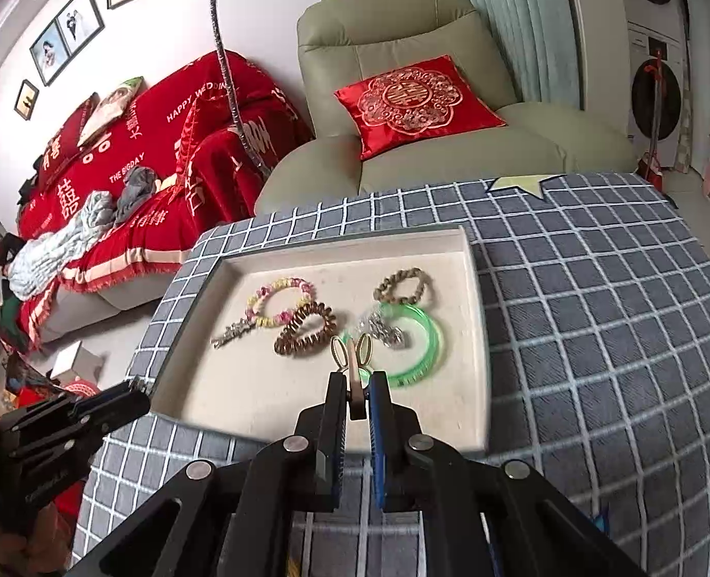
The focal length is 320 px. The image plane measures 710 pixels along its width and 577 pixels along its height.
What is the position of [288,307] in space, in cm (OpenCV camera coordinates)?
(-6.8, 1.9, 31.6)

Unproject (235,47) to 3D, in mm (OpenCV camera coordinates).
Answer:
(-602, -1234, 1166)

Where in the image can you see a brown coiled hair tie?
(307,335)

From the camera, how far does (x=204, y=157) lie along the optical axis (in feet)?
2.531

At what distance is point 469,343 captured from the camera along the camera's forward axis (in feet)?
0.771

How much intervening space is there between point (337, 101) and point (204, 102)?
456mm

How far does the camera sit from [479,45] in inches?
33.24

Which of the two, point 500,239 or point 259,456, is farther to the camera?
point 500,239

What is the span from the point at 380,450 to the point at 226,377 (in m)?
0.240

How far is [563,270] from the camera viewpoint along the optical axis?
0.257 metres

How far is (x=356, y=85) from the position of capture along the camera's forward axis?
88.8 cm

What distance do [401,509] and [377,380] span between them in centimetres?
5.2

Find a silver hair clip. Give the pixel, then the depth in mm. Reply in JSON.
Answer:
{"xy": [232, 335], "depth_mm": 302}

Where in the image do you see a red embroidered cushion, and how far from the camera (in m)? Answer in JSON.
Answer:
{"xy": [414, 102], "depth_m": 0.763}

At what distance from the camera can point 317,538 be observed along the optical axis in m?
0.161

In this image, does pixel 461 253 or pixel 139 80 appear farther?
pixel 139 80

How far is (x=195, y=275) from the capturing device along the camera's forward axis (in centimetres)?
42.1

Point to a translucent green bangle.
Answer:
(414,353)

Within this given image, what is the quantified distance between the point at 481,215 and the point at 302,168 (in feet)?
1.718

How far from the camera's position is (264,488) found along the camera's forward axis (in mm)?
59

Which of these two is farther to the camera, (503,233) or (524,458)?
(503,233)
